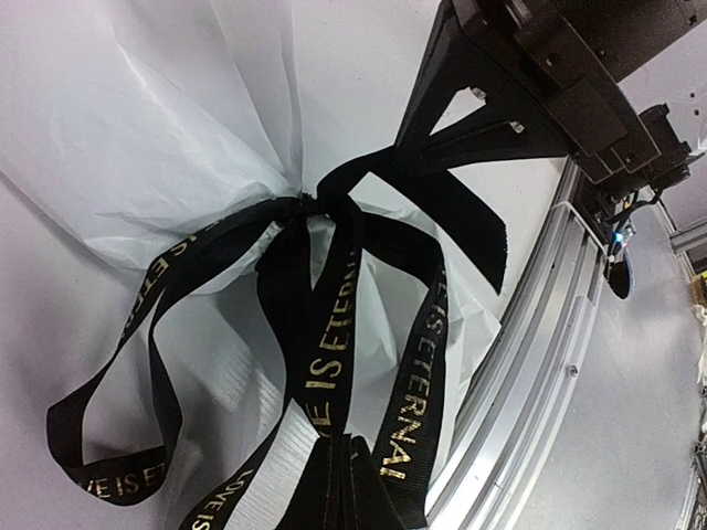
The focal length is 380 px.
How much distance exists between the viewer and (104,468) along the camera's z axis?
0.138 meters

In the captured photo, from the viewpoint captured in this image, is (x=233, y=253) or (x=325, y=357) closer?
(x=325, y=357)

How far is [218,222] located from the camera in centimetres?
14.6

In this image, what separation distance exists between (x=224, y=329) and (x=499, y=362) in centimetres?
19.1

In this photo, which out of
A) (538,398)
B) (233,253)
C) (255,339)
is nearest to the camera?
(233,253)

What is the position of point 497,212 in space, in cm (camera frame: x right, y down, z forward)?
(13.8, -4.1, 31.8)

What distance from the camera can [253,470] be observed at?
6.28 inches

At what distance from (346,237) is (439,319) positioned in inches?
1.99

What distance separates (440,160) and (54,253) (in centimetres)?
20.5

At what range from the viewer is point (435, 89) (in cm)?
12.2

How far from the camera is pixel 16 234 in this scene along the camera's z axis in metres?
0.156

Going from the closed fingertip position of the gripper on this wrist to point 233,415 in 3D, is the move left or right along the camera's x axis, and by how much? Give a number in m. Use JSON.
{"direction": "left", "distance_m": 0.058}

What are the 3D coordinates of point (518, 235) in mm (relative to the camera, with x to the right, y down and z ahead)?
(160, -21, 320)

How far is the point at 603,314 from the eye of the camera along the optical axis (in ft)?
1.071

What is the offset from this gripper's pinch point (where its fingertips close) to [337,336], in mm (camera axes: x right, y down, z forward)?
(-2, -27, 25)

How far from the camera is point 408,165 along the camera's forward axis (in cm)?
16.6

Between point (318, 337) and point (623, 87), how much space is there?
629mm

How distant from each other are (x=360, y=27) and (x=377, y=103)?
10.9 cm

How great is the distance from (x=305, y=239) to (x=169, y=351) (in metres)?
0.095

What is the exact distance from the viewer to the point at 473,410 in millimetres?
231

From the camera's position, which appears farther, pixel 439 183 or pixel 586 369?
pixel 586 369

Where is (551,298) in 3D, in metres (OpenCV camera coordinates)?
(0.184, 0.036, 0.298)

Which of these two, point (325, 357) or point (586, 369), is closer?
point (325, 357)

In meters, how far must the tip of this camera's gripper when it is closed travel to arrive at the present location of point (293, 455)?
0.111

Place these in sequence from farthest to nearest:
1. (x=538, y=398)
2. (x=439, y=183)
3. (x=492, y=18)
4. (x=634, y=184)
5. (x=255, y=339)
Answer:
(x=634, y=184)
(x=538, y=398)
(x=255, y=339)
(x=439, y=183)
(x=492, y=18)

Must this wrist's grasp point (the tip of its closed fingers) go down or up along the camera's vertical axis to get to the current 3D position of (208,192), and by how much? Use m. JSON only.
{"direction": "up", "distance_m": 0.078}

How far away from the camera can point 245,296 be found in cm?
20.4
